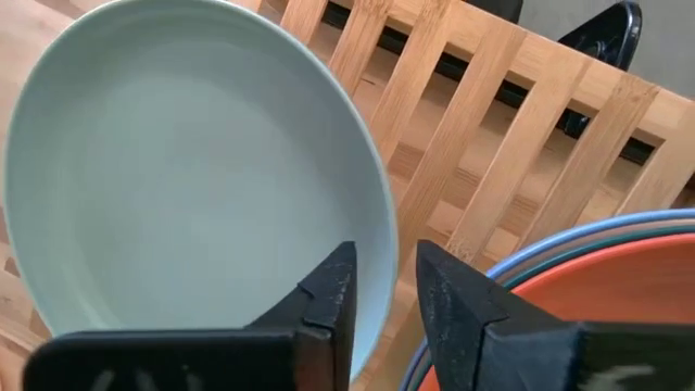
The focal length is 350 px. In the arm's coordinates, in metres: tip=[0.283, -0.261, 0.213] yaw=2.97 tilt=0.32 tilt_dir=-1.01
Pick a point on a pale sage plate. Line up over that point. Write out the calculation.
Pale sage plate: at (196, 173)
Spot straight below the gripper: (392, 244)
Offset right in the picture ≈ -0.094 m
Offset up in the picture ≈ 0.023 m
Picture right, in the arm's axes = (cos(yaw), sin(yaw)) = (cos(2.97), sin(2.97)) = (-0.985, 0.171)
Picture up, in the arm's axes = (-sin(yaw), cos(yaw)) = (-0.171, -0.985)
Move = offset right * picture right + offset up * picture up = -0.094 * (-0.985, 0.171) + 0.023 * (-0.171, -0.985) = (0.089, -0.039) m
Target = tip + move = (0.283, -0.261) + (0.089, -0.039) = (0.372, -0.300) m
Length of the move = sqrt(0.089^2 + (-0.039)^2) = 0.097 m
Lined up before moving (within 0.02 m)? 0.097 >= 0.02, so no
